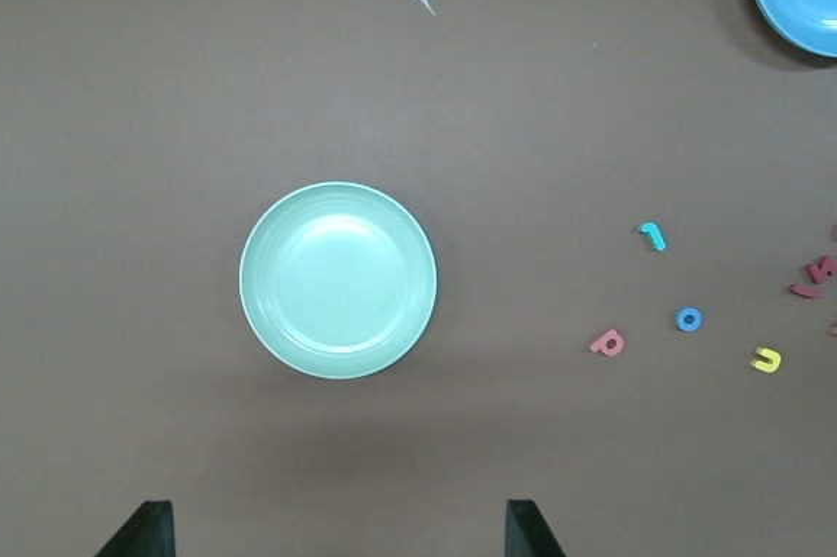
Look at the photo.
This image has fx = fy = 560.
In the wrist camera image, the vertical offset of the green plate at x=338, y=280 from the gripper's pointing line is 4.6 cm up.
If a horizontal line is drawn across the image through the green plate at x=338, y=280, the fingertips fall below it.
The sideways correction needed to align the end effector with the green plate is 3.0 cm left.
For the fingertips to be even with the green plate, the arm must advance 42.5 cm.
